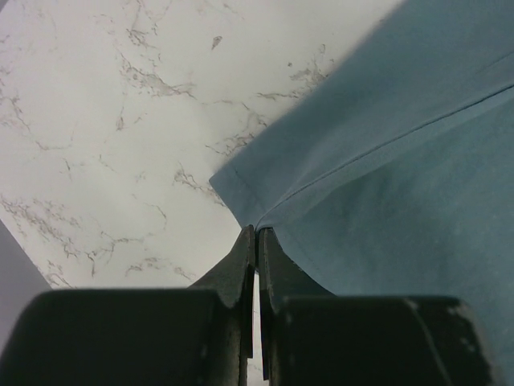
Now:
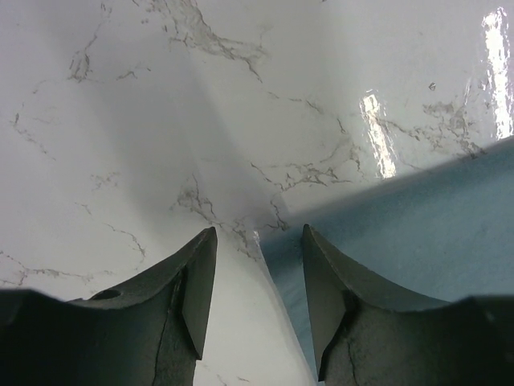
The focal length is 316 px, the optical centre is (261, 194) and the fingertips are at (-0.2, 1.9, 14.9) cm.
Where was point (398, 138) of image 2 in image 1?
[283, 101]
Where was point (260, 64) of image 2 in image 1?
[193, 91]
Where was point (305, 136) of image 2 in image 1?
[228, 119]
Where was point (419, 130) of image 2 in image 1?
[295, 92]
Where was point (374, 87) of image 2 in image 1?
[256, 78]
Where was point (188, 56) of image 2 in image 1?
[160, 100]
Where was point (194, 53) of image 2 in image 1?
[163, 98]
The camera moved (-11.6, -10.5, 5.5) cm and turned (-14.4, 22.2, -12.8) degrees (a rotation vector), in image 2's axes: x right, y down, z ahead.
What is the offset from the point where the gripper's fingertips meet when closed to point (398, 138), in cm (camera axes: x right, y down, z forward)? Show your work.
Same point in image 1: (283, 101)
Lens distortion: small
Corrected for the turn = (283, 101) rotated by (14.4, -22.2, 12.8) degrees = (187, -7)
Shift in x = 187 - 398 = -211 px
Pixels from centre = 187 - 261 = -74 px
Depth = (focal length * move right - pixels from centre * move ahead) / shift = (316 * (-11.6) - (-74) * 5.5) / (-211) = (-3665.6 - (-407)) / (-211) = -3258.6 / (-211) = 15.4 cm
Right of the camera = (x - centre x) * depth / focal length = (398 - 261) * 15.4 / 316 = 6.7 cm
Down from the camera = (y - centre y) * depth / focal length = (138 - 194) * 15.4 / 316 = -2.7 cm
From the fingertips = (right, down, depth) - fingertips = (6.7, -2.7, 15.4) - (-0.2, 1.9, 14.9) = (6.9, -4.6, 0.5) cm
Between the fingers? no
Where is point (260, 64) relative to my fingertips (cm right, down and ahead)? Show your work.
Same point in image 1: (193, 91)
Lens distortion: small
Corrected for the turn = (193, 91) rotated by (14.4, -22.2, 12.8) degrees = (69, -72)
Shift in x = 69 - 260 = -191 px
Pixels from centre = 69 - 261 = -192 px
Depth = (focal length * move right - pixels from centre * move ahead) / shift = (316 * (-11.6) - (-192) * 5.5) / (-191) = (-3665.6 - (-1056)) / (-191) = -2609.6 / (-191) = 13.7 cm
Right of the camera = (x - centre x) * depth / focal length = (260 - 261) * 13.7 / 316 = 0.0 cm
Down from the camera = (y - centre y) * depth / focal length = (64 - 194) * 13.7 / 316 = -5.6 cm
From the fingertips = (right, down, depth) - fingertips = (0.0, -5.6, 13.7) - (-0.2, 1.9, 14.9) = (0.2, -7.5, -1.2) cm
Between the fingers? no
